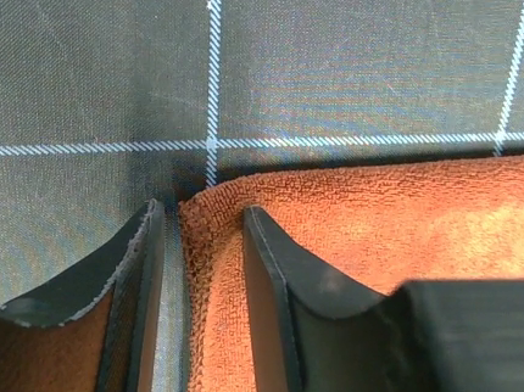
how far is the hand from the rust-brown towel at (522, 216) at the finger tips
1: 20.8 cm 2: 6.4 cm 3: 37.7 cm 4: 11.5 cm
4: 11.5 cm
